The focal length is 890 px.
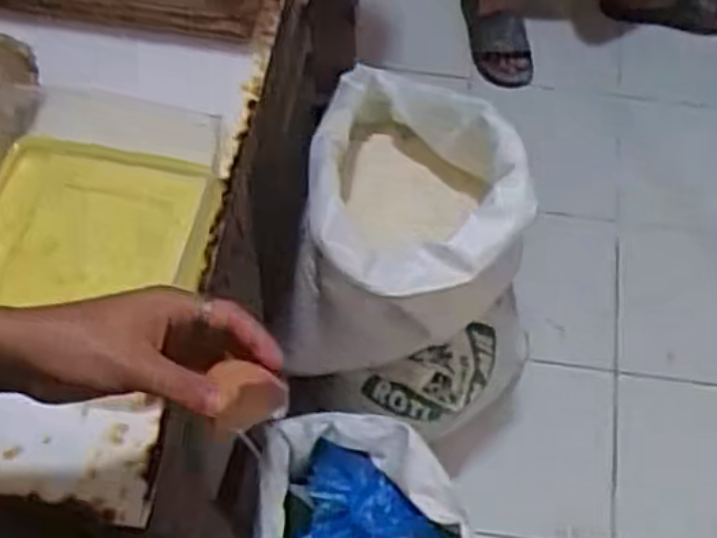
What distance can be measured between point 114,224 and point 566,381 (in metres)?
0.968

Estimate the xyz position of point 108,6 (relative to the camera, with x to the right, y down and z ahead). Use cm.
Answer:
(-22.7, -23.9, 81.1)

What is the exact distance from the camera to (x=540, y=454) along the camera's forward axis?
142.5 centimetres

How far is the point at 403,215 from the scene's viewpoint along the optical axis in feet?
3.935

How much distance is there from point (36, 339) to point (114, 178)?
0.291 m

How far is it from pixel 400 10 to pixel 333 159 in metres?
0.966

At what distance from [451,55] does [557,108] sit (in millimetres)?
264

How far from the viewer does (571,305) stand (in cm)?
154.7

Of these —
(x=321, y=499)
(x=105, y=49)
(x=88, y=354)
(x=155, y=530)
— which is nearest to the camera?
(x=88, y=354)

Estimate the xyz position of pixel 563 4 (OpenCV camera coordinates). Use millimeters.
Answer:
(446, -575, 1928)

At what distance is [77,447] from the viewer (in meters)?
0.626

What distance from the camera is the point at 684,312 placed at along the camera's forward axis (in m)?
1.548

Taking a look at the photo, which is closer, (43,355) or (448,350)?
(43,355)

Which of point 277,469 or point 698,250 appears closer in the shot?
point 277,469

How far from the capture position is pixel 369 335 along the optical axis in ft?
3.683

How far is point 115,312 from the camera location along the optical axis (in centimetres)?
46.6

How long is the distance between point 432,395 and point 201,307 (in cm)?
76.4

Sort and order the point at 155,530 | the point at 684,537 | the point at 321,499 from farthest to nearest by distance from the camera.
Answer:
the point at 684,537, the point at 321,499, the point at 155,530

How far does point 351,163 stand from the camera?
4.076 feet

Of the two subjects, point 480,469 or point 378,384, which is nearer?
point 378,384

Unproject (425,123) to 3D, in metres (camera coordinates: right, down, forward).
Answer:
(0.088, -0.192, 1.173)

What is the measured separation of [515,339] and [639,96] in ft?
2.153

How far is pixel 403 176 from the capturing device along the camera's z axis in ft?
4.001
